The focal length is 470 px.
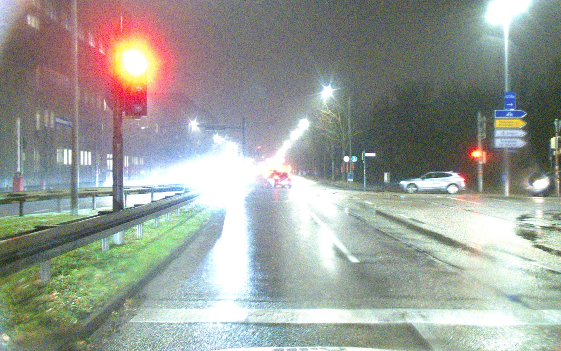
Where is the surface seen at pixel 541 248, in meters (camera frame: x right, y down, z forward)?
(5.34, 1.50, 9.82)

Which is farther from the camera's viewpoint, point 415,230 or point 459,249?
point 415,230

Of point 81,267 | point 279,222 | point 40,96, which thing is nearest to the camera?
point 81,267

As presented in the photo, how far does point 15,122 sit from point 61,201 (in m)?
27.0

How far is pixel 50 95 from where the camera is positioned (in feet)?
167

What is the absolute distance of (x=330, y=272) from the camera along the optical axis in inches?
293

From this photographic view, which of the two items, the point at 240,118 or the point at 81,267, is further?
the point at 240,118

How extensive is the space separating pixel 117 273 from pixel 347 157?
47845 mm

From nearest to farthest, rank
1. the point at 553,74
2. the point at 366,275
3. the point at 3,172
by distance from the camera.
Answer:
the point at 366,275 → the point at 3,172 → the point at 553,74

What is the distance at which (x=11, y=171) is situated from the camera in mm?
43221

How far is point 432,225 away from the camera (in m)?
13.7

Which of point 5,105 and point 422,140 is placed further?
point 422,140

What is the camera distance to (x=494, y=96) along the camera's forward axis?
85.7 feet

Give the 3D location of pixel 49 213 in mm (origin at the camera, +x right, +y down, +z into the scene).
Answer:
(-7319, 1202, 14676)

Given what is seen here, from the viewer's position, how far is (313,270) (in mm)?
7598

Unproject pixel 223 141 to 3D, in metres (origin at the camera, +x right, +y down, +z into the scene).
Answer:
(-5.49, -2.63, 41.85)

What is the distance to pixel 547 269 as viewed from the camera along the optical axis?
7.78 meters

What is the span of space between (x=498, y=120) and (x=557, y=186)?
469cm

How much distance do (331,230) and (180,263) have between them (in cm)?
542

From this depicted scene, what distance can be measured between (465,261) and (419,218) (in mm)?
7459

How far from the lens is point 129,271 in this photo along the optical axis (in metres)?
6.53

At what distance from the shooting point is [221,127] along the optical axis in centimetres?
4548

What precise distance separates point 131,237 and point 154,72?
3.11 metres
